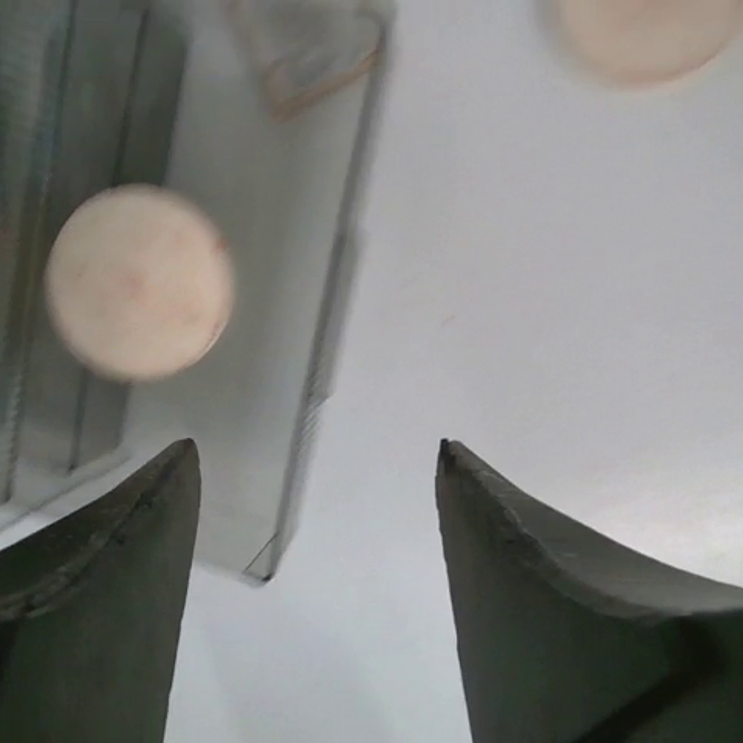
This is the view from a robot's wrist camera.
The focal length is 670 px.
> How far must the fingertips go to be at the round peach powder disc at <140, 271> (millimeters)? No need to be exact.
About 183 millimetres.
